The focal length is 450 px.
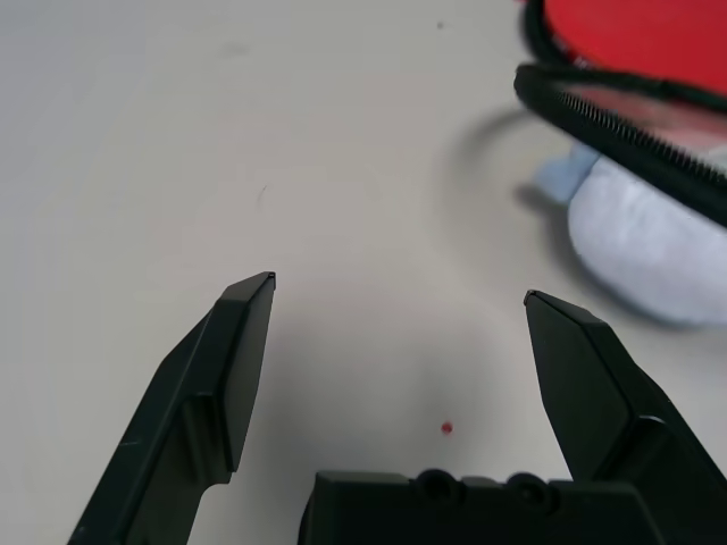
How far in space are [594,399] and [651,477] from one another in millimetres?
16

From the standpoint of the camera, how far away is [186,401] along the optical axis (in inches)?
3.00

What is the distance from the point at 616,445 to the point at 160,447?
0.079 m

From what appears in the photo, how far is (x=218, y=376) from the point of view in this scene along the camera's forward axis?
0.081 meters

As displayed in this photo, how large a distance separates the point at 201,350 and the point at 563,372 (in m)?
0.080

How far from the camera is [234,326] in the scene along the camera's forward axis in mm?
93

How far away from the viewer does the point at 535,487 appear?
6.0 centimetres

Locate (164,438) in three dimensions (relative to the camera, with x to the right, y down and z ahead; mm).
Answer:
(-31, 25, 69)

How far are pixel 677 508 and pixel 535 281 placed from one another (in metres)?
0.134

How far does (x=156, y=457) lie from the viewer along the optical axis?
6.6cm

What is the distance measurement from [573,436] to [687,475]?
0.027 meters

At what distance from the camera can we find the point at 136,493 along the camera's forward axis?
6.1cm

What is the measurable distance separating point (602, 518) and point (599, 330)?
0.049 meters

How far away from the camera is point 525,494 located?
0.060 meters

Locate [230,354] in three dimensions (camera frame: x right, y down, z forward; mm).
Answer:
(-26, 15, 86)

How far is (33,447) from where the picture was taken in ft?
0.567

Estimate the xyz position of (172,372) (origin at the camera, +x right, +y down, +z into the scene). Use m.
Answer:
(-0.035, 0.018, 0.082)

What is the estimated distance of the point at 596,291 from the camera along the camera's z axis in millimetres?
197
